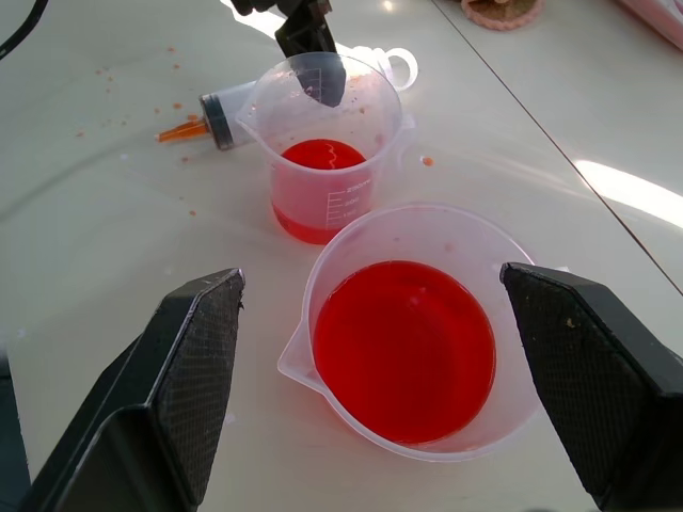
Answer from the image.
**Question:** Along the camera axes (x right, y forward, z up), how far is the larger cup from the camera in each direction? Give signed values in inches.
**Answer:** (-0.3, 9.4, 3.6)

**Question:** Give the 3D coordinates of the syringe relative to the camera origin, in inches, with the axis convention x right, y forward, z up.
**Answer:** (-3.0, 10.8, 3.8)

